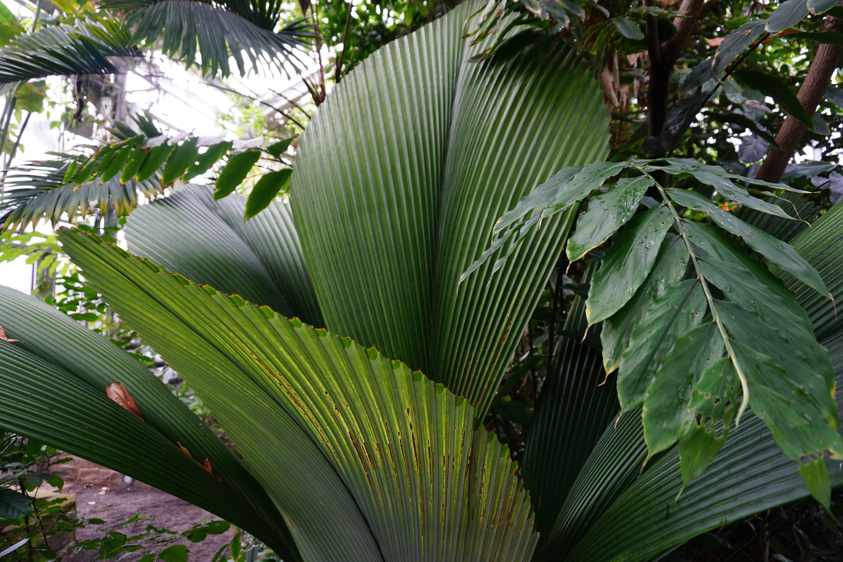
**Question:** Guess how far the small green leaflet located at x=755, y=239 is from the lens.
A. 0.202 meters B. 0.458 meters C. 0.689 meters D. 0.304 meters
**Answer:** C. 0.689 meters

